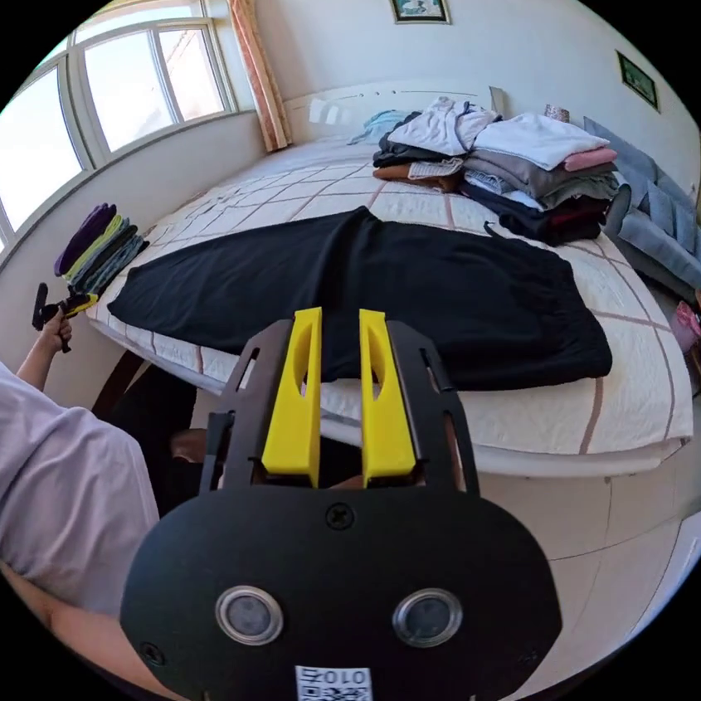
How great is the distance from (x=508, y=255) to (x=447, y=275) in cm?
14.2

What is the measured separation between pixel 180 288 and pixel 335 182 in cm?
73.5

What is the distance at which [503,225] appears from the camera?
485mm

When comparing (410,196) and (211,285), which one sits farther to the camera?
(410,196)

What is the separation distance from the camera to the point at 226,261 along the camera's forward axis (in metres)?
0.499

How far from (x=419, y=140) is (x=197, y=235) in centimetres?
85.9

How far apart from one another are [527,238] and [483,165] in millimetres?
241

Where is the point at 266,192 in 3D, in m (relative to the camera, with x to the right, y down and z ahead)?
(-0.388, -0.730, 0.877)

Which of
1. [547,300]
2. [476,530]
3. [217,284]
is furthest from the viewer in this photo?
[217,284]

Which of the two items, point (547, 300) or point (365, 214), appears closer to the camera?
point (547, 300)

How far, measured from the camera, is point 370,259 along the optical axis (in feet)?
1.338

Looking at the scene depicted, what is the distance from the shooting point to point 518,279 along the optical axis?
32.0 cm

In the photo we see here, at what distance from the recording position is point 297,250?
0.465 meters

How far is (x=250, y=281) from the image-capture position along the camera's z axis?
0.435 m

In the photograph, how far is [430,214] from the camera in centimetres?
53.4

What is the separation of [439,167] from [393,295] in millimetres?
608

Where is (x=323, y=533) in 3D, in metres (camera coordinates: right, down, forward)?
(-0.006, 0.041, 0.043)

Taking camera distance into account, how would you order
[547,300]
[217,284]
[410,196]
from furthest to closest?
[410,196] > [217,284] > [547,300]

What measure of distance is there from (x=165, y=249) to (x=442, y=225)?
1.028m

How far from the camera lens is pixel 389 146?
2.143 ft

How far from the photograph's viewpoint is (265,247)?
49.8 centimetres

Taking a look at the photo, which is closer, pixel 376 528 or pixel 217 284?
pixel 376 528

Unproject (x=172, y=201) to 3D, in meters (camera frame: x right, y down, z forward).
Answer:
(-1.378, -1.145, 1.237)
